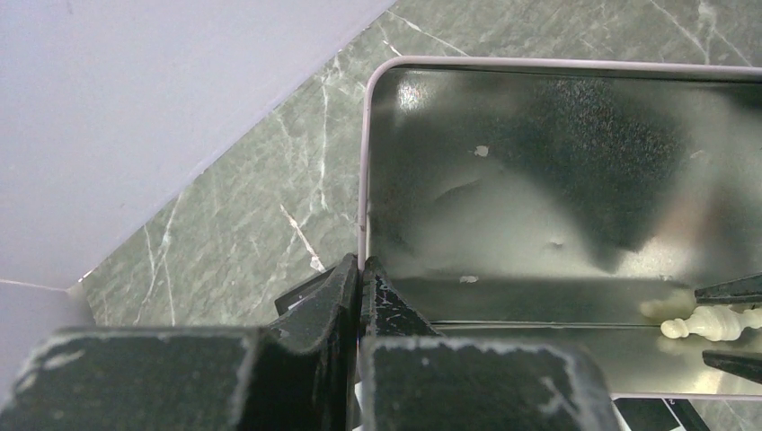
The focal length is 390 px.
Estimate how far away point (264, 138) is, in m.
0.485
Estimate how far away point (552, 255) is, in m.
0.180
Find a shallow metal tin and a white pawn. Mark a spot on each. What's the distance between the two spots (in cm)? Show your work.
Shallow metal tin: at (562, 172), depth ≈ 16.6 cm
White pawn: at (715, 322), depth ≈ 17.5 cm
Difference in the image plane ≈ 10.1 cm
Depth difference = 17.5 - 16.6 = 0.9 cm
Straight-line distance = √(difference in the image plane² + depth difference²) = √(10.1² + 0.9²) = 10.1 cm
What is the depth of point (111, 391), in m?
0.031
